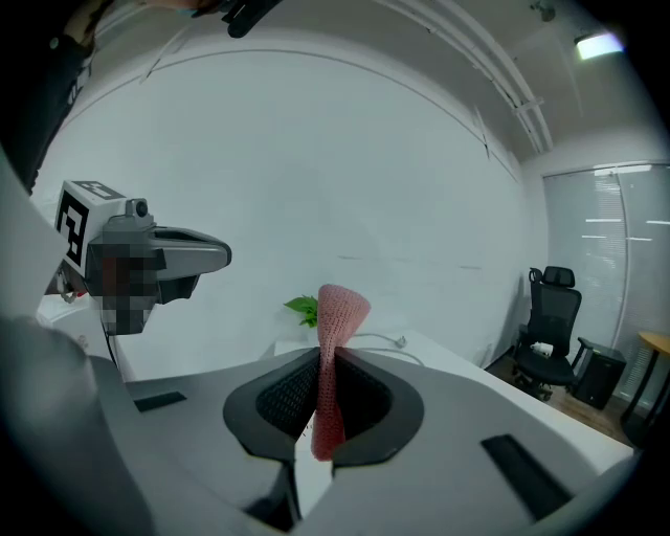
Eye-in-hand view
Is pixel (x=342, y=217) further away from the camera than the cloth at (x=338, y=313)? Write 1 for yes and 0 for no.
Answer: 1
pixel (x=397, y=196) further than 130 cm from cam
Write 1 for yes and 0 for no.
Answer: 0
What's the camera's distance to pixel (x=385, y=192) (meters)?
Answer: 0.618
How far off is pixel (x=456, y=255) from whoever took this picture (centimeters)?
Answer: 77.7
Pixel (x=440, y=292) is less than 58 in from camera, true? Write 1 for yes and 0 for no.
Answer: 1
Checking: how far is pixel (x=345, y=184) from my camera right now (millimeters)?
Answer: 567
